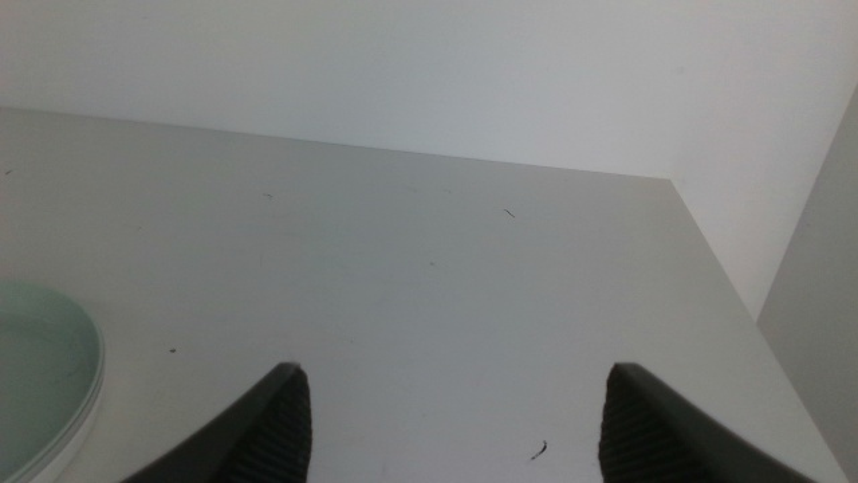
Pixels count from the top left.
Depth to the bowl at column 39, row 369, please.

~32.3 centimeters

